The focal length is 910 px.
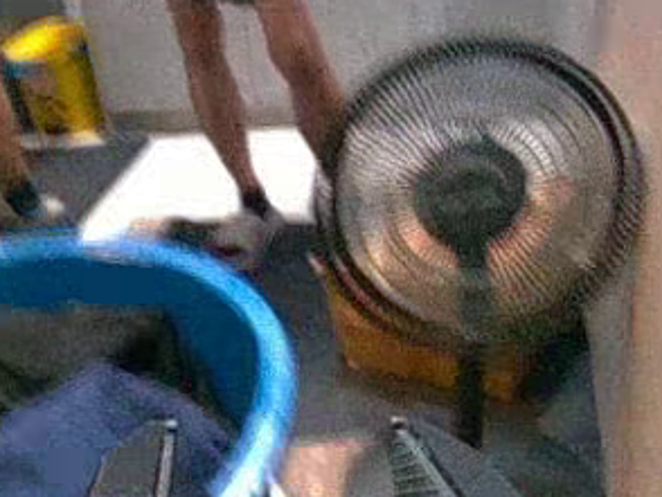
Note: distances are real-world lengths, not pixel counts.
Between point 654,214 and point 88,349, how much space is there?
652mm

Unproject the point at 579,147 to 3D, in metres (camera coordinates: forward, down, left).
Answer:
(0.917, -0.094, -0.231)

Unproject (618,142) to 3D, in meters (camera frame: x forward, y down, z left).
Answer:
(0.896, -0.095, -0.259)

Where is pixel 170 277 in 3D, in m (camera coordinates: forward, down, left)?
(0.458, 0.015, 0.082)

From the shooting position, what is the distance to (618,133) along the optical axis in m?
0.90

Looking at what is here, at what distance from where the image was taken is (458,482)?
0.306 feet

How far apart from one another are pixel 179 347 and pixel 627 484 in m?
0.72

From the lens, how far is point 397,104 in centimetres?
95.3

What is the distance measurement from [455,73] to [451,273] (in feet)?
0.65

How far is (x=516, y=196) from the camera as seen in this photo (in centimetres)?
92.9

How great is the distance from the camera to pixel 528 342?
0.94 meters

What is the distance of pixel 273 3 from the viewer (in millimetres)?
1456

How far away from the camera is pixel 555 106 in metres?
0.92

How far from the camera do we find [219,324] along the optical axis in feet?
1.45

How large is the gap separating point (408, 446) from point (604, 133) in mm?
844

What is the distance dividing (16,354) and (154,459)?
36.7 centimetres

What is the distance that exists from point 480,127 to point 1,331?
60.8 cm

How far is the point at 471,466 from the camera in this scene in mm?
97
